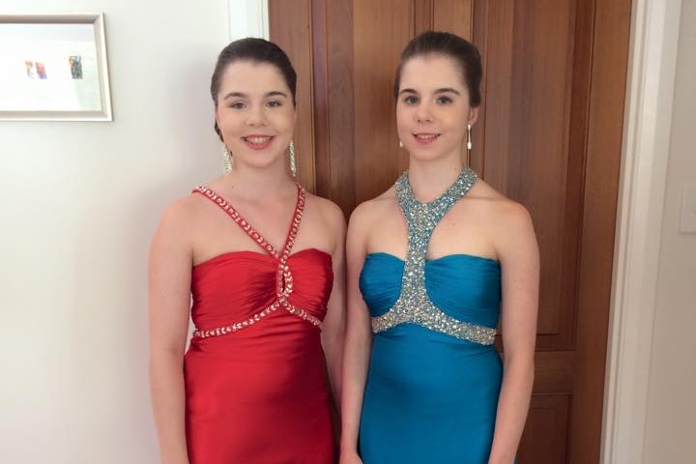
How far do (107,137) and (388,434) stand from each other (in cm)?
101

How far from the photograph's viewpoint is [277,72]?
3.84ft

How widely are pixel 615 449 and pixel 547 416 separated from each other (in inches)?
7.9

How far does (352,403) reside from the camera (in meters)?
1.21

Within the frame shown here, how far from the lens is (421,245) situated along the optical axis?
1.14 meters

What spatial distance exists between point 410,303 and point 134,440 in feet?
3.04

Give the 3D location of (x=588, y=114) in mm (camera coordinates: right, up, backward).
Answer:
(682, 334, -1523)

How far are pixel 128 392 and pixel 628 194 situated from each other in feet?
4.86

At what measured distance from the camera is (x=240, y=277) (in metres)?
1.14

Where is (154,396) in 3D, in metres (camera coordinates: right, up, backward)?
(-0.42, -0.35, -1.15)

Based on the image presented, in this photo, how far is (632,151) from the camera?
1435 millimetres

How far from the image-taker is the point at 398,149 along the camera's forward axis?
1.53 m

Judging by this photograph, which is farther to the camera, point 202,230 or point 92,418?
point 92,418

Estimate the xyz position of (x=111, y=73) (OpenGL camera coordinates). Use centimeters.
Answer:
(-60, 40, -137)

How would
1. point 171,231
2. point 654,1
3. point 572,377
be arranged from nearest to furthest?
point 171,231 → point 654,1 → point 572,377

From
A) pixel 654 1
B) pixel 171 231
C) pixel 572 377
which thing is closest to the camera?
pixel 171 231

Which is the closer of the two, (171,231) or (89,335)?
(171,231)

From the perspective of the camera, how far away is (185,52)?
1380 millimetres

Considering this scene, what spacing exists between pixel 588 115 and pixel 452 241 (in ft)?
2.29

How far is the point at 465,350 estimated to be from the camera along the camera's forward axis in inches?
44.6

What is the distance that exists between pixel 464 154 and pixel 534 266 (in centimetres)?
53

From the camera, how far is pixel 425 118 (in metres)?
1.10
